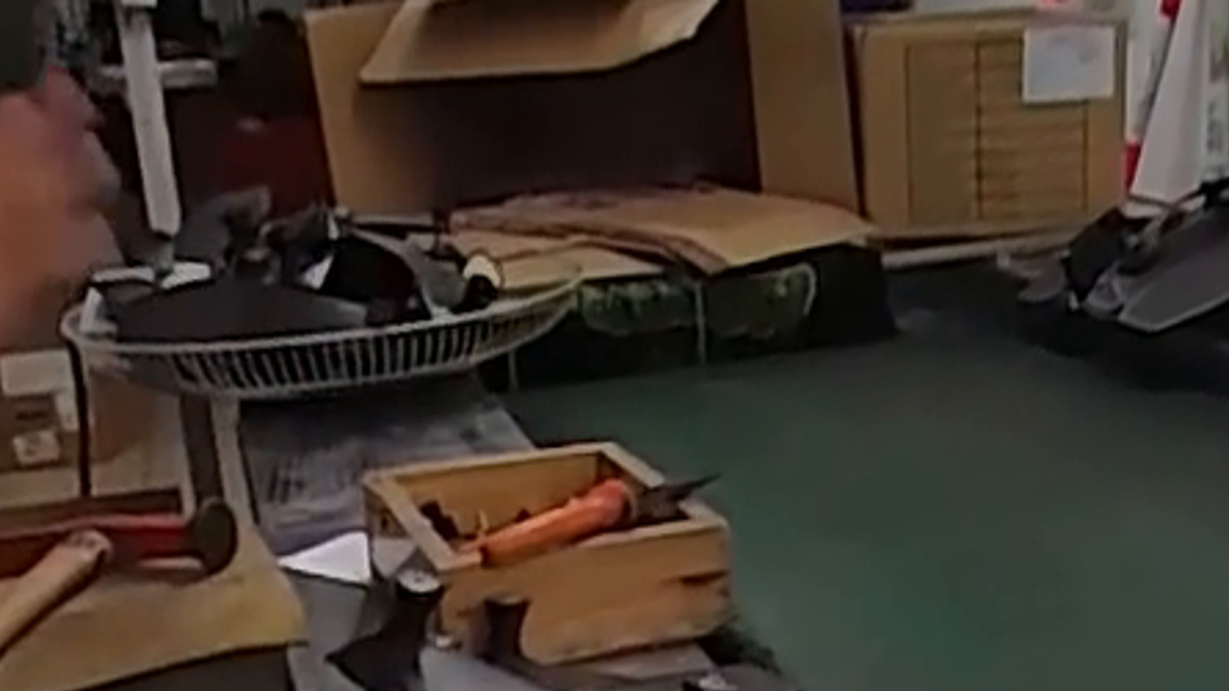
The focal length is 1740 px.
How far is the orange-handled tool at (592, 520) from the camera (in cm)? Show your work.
Opposite edges: (465, 545), (718, 475)
Actual size across the view ≈ 13.0 cm
Apparent size = √((718 − 465)² + (545 − 475)²) = 263 px
Depth = focal length × actual size / apparent size = 1740 × 13.0 / 263 = 86.0 cm
